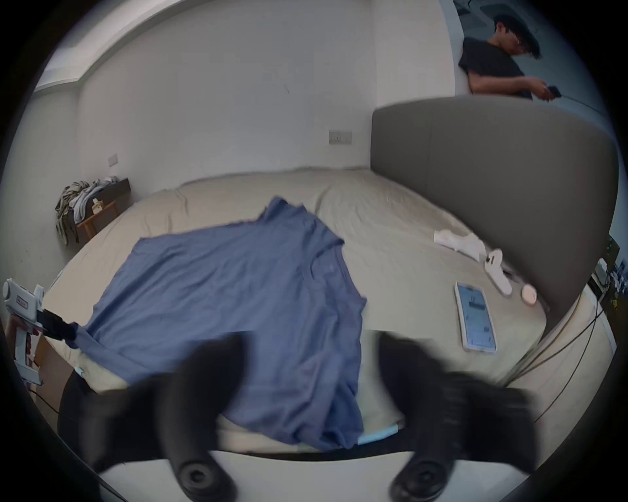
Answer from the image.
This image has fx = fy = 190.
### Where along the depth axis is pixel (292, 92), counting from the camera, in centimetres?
101.3 centimetres

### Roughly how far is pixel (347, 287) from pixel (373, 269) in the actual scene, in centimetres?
7.9 centimetres

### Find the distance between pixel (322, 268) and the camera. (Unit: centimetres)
38.4 centimetres

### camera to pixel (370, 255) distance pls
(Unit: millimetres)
415 millimetres

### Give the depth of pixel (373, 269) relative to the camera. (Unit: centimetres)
37.6 centimetres

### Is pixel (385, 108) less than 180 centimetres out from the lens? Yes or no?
Yes

